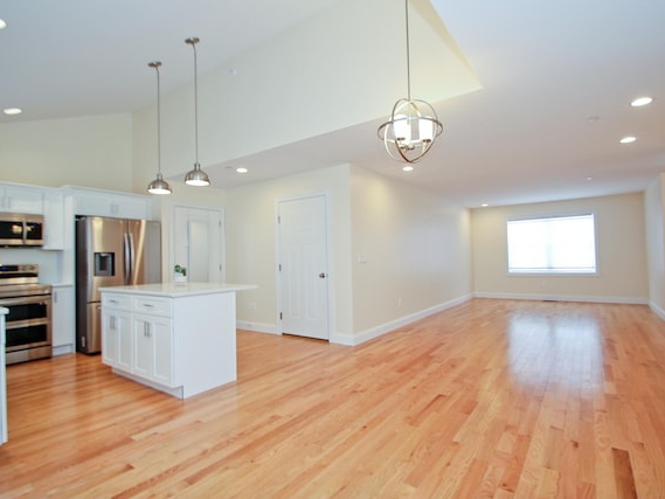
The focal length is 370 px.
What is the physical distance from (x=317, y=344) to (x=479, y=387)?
2261 mm

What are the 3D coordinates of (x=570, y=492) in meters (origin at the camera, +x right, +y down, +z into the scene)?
(1.12, 1.14, 1.68)

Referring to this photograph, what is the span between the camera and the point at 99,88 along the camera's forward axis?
4.48m

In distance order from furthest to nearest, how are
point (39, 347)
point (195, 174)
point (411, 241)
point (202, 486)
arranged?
point (411, 241), point (39, 347), point (195, 174), point (202, 486)

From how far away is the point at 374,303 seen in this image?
200 inches

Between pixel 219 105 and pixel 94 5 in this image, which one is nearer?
pixel 94 5

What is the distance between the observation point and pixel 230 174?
5.26 m

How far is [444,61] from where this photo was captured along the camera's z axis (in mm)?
2856

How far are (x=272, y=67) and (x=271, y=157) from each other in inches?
38.2

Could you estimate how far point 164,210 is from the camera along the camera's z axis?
549 centimetres

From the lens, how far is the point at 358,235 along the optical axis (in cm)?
483

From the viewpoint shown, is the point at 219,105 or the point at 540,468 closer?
the point at 540,468

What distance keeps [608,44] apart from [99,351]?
574cm

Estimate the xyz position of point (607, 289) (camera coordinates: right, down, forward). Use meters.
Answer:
(5.88, 0.85, 7.59)

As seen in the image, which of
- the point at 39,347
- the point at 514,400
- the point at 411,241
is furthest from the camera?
the point at 411,241

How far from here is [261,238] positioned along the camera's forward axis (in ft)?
18.8

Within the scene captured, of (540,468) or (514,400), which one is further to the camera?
(514,400)

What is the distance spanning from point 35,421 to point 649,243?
365 inches

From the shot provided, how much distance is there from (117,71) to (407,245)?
14.7ft

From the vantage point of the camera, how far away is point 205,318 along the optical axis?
3224 millimetres

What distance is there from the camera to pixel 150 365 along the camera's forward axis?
3.20 m

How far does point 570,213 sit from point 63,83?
911 cm

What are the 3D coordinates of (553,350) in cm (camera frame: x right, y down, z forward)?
(256, 116, 414)
